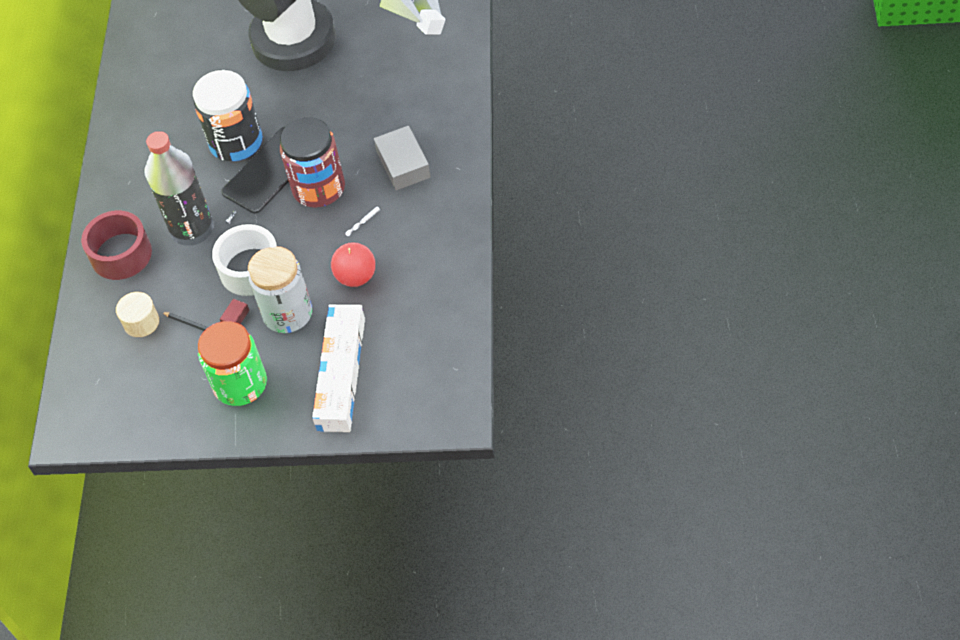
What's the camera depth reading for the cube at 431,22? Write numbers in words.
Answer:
Two hundred twenty centimetres
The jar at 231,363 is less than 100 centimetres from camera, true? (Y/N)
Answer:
N
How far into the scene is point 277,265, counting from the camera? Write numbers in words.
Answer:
Two hundred fourteen centimetres
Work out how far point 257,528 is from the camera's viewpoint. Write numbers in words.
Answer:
Two hundred eighty-eight centimetres
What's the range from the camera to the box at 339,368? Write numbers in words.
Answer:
Two hundred fourteen centimetres
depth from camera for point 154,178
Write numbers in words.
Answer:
Two hundred twenty centimetres
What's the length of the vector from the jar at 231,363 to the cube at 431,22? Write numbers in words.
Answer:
Fifty-six centimetres
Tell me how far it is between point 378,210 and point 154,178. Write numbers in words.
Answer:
Thirty-three centimetres
